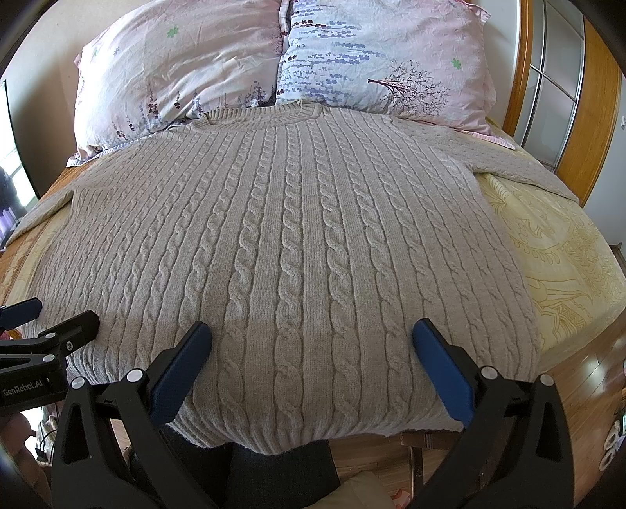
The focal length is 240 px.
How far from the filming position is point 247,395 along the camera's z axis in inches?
3.59

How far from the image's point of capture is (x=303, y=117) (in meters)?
0.323

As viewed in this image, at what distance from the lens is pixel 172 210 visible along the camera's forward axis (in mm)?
177

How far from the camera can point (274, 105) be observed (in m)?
0.364

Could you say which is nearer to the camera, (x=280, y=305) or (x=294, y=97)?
(x=280, y=305)

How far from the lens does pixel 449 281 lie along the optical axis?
12.8 centimetres

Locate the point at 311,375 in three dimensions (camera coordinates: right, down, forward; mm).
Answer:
(0, 53, 97)

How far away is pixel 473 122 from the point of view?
1.077 feet

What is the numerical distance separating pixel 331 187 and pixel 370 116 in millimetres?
213

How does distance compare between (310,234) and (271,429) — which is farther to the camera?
(310,234)

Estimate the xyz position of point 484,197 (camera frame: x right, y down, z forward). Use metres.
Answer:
(0.166, -0.055, 0.185)

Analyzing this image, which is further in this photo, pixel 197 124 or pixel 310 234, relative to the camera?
pixel 197 124

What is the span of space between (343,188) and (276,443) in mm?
180

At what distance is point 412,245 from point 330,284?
62mm

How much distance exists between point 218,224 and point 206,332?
8.3 centimetres

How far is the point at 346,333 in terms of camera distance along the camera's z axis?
0.361 feet

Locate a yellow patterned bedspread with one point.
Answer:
(563, 250)

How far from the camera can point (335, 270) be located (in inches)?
5.29
